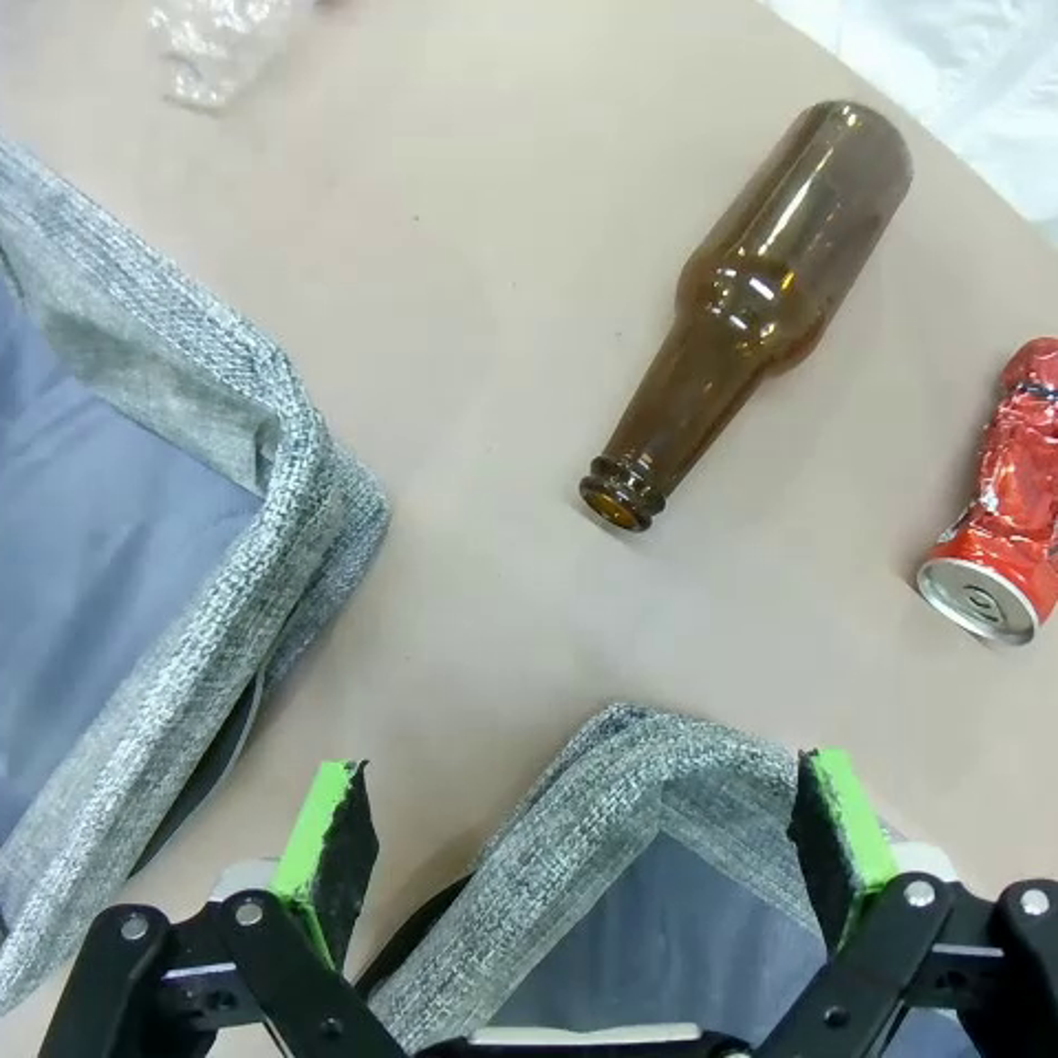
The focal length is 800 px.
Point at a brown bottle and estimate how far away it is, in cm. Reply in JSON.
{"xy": [757, 309], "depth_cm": 25.3}
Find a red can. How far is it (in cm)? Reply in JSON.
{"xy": [1021, 492], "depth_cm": 27.2}
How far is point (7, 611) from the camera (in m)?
0.234
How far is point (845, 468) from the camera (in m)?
0.297
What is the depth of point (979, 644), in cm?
29.7
